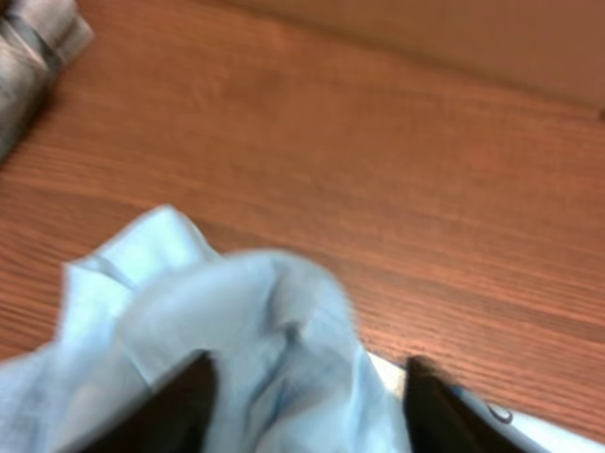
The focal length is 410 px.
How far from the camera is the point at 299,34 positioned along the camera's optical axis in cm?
30.1

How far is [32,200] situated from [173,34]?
14.9cm

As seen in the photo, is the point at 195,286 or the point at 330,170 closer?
the point at 195,286

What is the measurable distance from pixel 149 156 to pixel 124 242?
0.07 metres

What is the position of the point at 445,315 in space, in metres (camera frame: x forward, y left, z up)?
(0.224, -0.079, -0.049)

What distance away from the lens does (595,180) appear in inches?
10.68

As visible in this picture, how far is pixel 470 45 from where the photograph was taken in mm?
272

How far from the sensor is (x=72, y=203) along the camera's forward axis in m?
0.23

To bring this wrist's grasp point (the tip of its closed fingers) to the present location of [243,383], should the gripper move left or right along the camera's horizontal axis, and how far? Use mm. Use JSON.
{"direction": "left", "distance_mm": 26}

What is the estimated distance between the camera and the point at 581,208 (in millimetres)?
261

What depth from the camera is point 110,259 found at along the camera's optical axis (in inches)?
7.66

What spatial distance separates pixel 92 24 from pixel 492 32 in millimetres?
272

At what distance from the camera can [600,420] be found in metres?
0.21

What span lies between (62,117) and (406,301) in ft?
0.77

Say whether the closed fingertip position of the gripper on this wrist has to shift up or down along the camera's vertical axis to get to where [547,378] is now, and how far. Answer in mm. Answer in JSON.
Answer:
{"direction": "down", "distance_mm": 48}

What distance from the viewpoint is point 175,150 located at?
0.25 meters

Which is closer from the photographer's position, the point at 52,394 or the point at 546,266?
the point at 52,394

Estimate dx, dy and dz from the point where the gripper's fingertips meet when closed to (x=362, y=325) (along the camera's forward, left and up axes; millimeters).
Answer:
(123, -31, -19)

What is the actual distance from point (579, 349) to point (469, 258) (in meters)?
0.08

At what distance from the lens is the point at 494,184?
26.3cm

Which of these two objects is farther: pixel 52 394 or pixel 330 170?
pixel 330 170

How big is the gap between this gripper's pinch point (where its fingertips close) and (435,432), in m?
0.03

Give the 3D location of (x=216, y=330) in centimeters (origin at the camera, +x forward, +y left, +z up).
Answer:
(17.8, 3.7, -4.5)

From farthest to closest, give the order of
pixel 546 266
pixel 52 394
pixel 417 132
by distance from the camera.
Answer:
pixel 417 132 → pixel 546 266 → pixel 52 394

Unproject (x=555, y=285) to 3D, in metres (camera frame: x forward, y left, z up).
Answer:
(0.237, -0.150, -0.035)

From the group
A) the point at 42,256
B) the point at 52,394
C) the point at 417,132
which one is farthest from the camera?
the point at 417,132

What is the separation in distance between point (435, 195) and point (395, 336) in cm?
9.4
